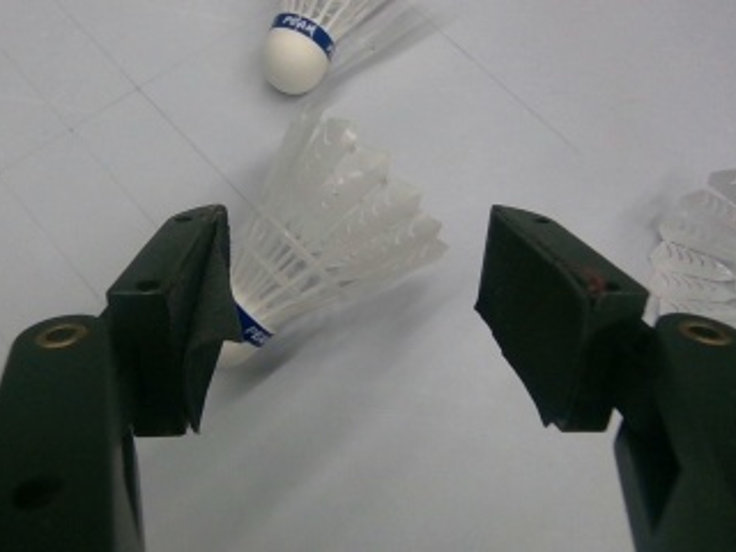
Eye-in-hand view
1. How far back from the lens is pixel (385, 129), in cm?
The depth is 20.4 centimetres.
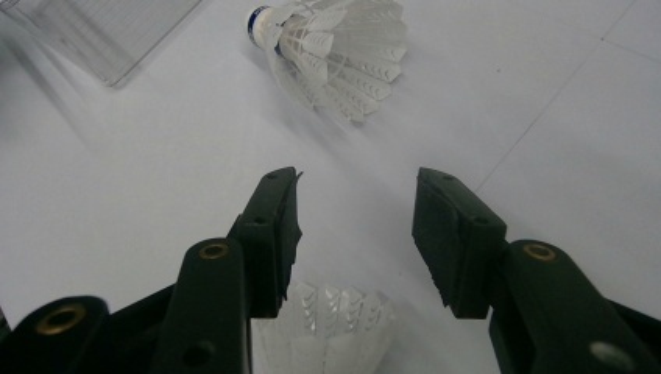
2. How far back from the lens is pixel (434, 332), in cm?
The depth is 15.2 centimetres.
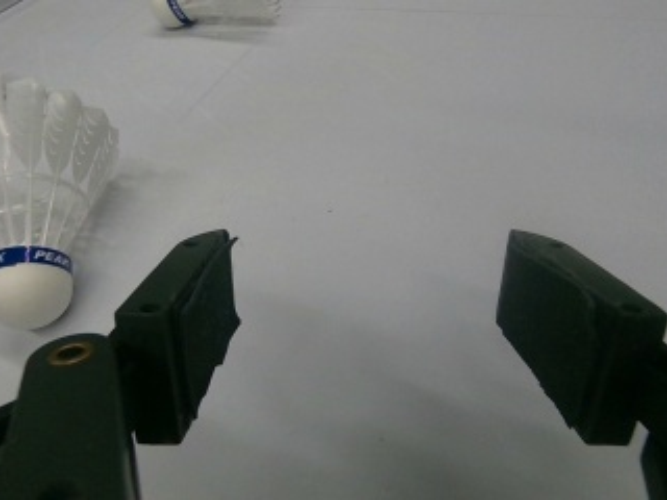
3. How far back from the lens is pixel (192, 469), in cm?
The depth is 11.9 centimetres.
